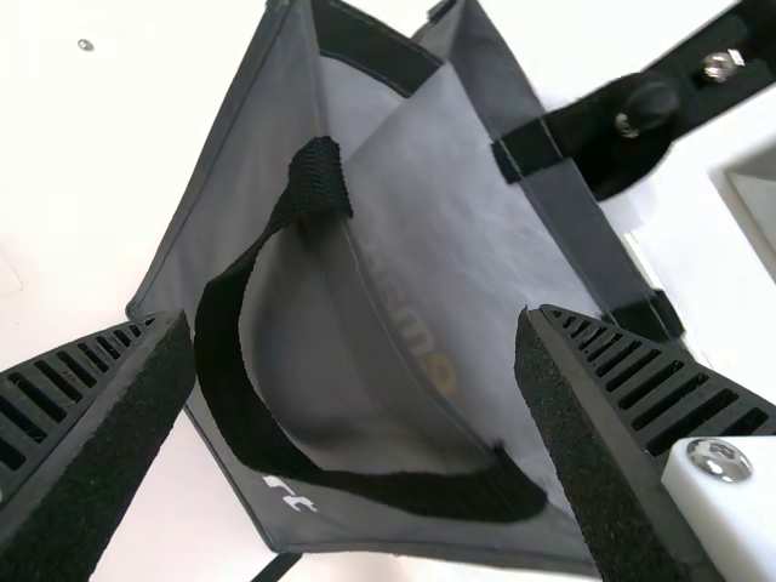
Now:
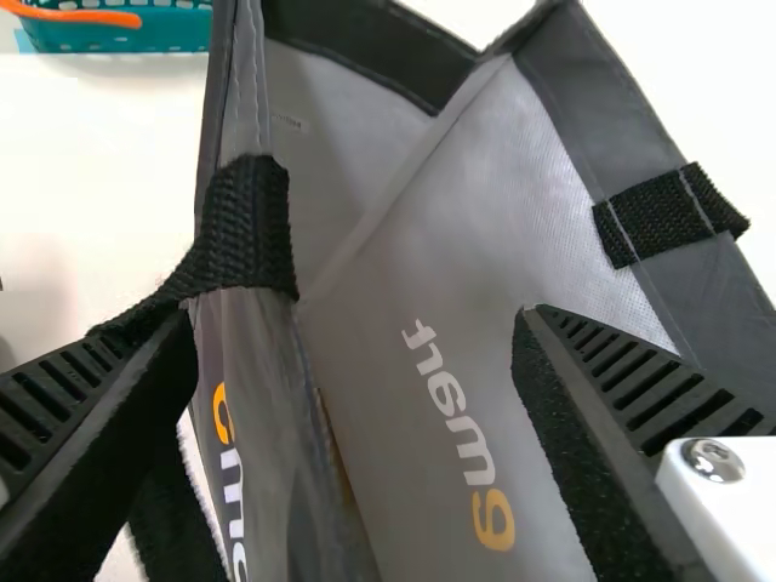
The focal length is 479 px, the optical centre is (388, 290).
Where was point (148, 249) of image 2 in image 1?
out of view
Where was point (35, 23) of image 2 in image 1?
out of view
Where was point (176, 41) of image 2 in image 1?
out of view
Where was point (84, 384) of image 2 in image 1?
on the gripper
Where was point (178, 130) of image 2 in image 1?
out of view
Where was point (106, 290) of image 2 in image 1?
out of view
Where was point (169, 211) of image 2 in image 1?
out of view
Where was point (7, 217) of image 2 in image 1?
out of view
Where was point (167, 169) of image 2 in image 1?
out of view
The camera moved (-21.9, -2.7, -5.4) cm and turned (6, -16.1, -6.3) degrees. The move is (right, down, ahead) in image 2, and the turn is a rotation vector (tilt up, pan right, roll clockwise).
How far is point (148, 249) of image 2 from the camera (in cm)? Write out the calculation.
In image 1: out of view, so can't triangulate
Estimated depth ≈ 47.9 cm
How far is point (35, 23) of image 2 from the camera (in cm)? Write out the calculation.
In image 1: out of view, so can't triangulate
Estimated depth ≈ 50.1 cm
